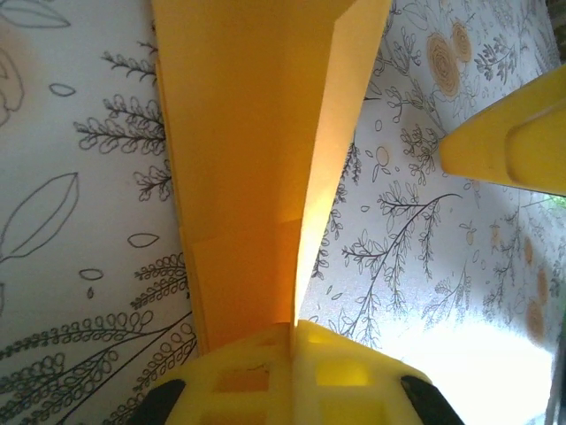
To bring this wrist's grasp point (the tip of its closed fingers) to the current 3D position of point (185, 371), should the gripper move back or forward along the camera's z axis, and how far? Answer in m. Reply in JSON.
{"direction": "back", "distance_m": 0.027}

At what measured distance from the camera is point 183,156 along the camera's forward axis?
0.09 m

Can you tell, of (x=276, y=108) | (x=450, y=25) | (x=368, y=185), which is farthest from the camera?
(x=450, y=25)

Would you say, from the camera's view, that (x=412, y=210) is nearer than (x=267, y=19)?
No

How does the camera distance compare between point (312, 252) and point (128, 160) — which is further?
point (312, 252)

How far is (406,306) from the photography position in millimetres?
149

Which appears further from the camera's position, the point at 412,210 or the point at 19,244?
the point at 412,210

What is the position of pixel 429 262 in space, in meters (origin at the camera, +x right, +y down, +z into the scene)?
(0.069, 0.024, 0.166)

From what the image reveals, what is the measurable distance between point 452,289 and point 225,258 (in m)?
0.14

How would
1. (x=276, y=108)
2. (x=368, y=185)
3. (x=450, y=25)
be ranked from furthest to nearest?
1. (x=450, y=25)
2. (x=368, y=185)
3. (x=276, y=108)

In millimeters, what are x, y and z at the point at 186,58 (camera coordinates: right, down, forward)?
(-27, -41, 92)

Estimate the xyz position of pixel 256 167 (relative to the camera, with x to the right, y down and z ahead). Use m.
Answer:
(-0.009, -0.013, 0.099)

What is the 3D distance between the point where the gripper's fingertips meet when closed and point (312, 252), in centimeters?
2.5

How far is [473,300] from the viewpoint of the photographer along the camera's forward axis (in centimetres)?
19.3

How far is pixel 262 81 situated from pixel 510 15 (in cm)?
32.7

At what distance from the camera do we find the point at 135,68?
85 mm

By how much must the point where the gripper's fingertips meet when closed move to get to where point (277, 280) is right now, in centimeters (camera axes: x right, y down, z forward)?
(-0.4, -1.5, 0.4)

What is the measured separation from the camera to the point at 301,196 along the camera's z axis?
0.10 m

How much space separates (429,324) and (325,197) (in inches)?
3.75

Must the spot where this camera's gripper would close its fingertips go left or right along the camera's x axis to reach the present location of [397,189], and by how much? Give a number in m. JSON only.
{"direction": "right", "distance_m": 0.048}

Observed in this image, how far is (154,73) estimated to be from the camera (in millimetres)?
88

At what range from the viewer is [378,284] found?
139 millimetres

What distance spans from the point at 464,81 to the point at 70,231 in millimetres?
237

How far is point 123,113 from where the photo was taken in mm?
82

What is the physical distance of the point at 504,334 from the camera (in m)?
0.22

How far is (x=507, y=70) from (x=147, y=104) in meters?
0.31

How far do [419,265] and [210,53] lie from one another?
126mm
